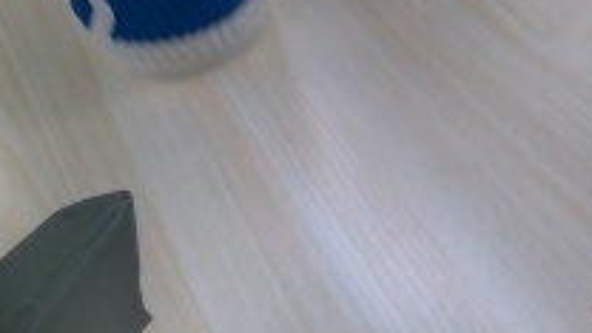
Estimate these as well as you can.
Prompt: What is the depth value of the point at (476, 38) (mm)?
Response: 190 millimetres.

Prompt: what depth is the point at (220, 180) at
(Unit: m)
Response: 0.17 metres.

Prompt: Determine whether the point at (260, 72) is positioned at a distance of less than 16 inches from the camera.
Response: Yes.

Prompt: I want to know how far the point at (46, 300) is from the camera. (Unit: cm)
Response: 7 centimetres.

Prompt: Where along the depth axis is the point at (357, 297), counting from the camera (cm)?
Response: 15 centimetres.

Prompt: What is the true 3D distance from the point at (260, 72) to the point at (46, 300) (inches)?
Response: 5 inches.

